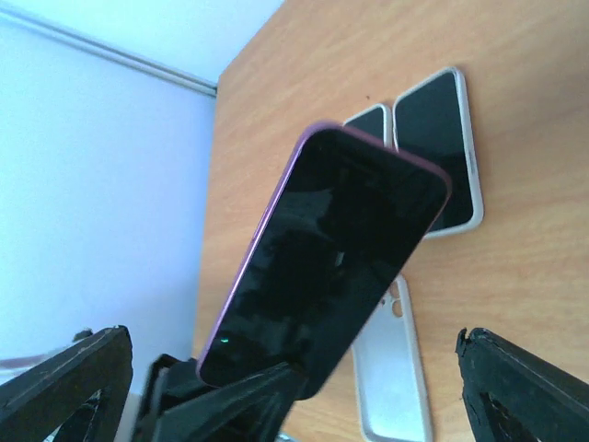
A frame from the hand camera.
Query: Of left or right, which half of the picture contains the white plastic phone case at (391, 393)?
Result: Right
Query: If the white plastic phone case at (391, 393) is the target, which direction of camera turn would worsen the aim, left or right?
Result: Left
